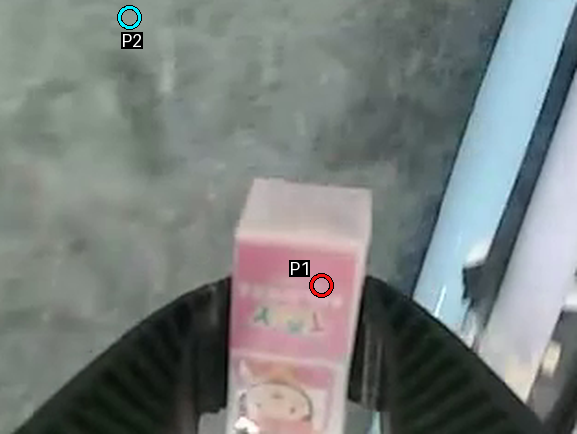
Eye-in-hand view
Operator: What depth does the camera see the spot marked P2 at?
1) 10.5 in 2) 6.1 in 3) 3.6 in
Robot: 2) 6.1 in
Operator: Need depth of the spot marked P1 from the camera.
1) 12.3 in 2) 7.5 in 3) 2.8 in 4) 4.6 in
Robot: 4) 4.6 in
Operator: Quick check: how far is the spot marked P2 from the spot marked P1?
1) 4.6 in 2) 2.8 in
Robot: 2) 2.8 in
